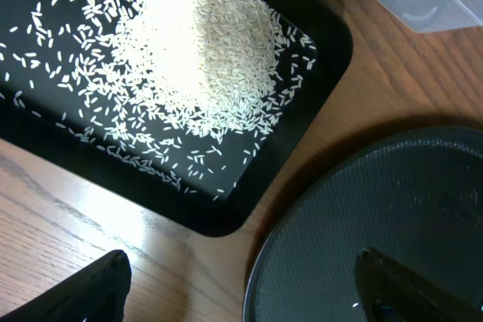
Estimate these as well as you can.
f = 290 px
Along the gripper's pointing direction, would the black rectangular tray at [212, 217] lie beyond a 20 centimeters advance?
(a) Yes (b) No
(b)
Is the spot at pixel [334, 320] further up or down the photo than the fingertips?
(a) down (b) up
(a)
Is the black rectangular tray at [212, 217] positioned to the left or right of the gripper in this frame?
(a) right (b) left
(b)
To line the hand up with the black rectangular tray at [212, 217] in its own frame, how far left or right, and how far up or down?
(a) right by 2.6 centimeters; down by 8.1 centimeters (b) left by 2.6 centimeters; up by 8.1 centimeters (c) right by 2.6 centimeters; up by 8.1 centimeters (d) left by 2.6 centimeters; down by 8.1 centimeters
(d)
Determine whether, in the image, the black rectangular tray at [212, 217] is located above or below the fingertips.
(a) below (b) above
(b)
